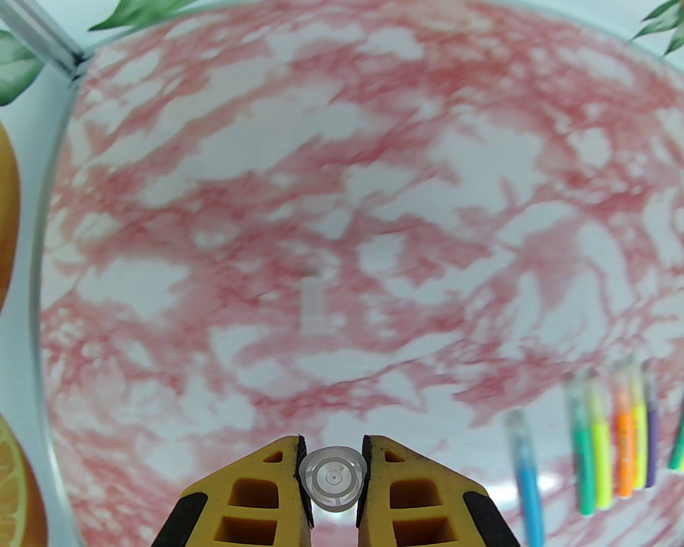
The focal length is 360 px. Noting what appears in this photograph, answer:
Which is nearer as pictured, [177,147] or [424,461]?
[424,461]

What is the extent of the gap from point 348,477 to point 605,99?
1.221 ft

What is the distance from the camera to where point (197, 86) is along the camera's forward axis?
0.847 ft

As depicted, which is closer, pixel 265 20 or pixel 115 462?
pixel 115 462

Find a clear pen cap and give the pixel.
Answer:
(333, 479)

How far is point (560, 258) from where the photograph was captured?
0.221 metres

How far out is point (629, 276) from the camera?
0.702ft

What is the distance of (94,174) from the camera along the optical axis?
0.844ft

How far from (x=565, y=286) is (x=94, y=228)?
1.216ft

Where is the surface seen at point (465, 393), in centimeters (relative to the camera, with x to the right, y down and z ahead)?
(8.6, 7.7, 21.7)

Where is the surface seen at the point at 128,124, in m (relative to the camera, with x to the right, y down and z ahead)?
(-0.182, -0.134, 0.260)

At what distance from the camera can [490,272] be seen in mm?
224

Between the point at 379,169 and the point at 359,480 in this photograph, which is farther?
the point at 379,169

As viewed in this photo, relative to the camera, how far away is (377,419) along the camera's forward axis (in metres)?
0.219

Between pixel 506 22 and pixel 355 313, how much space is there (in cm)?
31.0

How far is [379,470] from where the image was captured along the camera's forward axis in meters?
0.071

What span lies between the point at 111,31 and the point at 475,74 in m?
0.417

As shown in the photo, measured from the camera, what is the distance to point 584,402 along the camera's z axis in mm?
206
